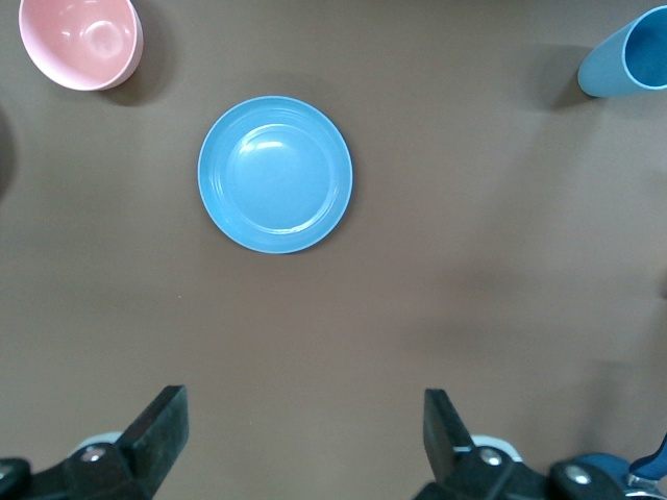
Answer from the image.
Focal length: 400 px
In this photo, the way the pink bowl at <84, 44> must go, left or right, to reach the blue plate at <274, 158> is right.
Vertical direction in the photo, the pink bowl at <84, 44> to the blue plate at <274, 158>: down.
